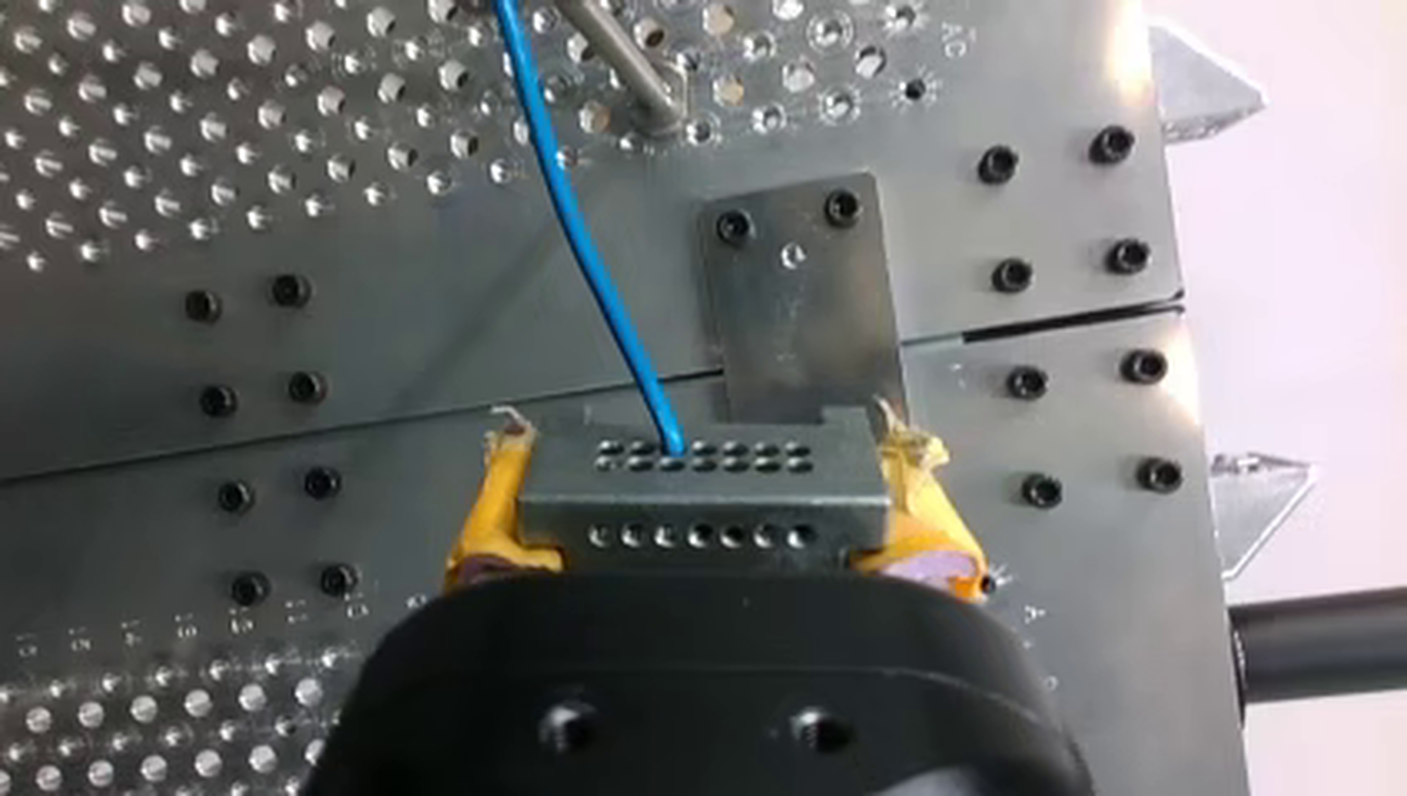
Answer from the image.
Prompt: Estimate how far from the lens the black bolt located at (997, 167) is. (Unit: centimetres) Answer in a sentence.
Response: The photo places the black bolt located at (997, 167) at a depth of 28 cm.

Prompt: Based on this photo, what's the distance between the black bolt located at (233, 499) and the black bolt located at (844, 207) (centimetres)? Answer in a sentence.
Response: A string stretched from the black bolt located at (233, 499) to the black bolt located at (844, 207) would measure 21 cm.

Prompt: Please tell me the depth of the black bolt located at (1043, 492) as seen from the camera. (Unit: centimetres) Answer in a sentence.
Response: The z-distance from the camera to the black bolt located at (1043, 492) is 28 cm.

